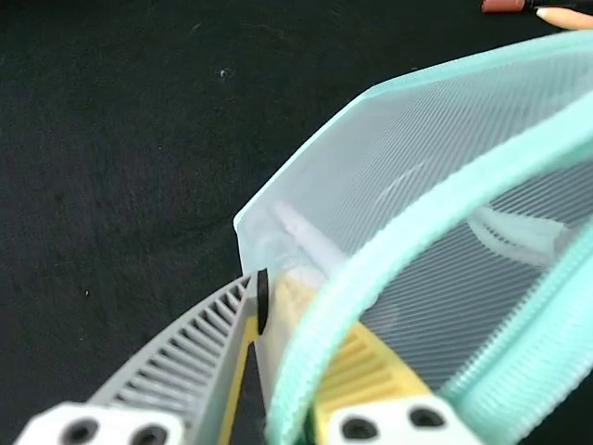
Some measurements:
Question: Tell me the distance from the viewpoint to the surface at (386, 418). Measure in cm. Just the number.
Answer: 7.2

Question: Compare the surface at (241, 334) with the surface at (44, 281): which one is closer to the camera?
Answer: surface at (241, 334)

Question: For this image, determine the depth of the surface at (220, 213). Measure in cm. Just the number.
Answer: 24.8

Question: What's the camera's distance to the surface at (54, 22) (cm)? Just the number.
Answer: 26.5

